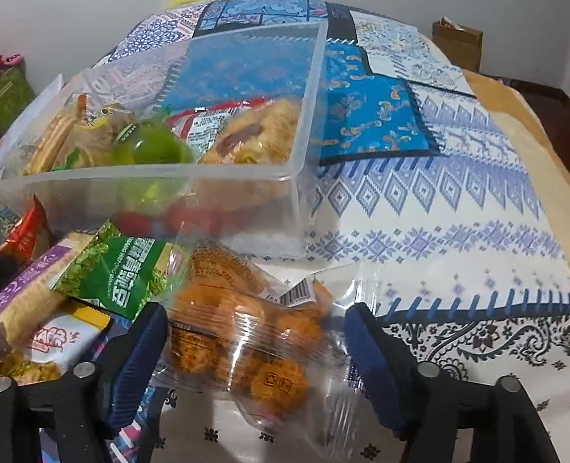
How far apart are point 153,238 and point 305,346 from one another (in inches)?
4.65

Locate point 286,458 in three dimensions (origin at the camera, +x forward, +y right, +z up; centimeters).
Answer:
(9.6, 0.3, -8.8)

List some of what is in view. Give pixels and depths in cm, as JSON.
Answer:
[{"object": "green pea pack", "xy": [119, 271], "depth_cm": 14.0}, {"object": "purple cracker pack", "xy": [30, 296], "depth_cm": 11.9}]

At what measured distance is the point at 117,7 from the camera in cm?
91.7

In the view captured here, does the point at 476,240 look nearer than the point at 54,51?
Yes

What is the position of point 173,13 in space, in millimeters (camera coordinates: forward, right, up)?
(394, -175, 368)

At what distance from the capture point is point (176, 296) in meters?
0.118

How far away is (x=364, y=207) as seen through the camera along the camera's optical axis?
175 millimetres

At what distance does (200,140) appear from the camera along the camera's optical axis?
18.9cm

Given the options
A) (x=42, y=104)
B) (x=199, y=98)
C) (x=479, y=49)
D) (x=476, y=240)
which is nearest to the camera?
(x=476, y=240)

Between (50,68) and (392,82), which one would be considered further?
(50,68)

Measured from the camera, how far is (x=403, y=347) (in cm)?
8.4

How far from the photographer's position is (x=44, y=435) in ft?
0.314

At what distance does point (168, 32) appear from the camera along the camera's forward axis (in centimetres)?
37.6

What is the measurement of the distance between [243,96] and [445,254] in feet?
0.700

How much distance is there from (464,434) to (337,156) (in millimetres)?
176

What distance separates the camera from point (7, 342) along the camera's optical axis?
10.0cm

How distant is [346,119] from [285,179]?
0.141 meters
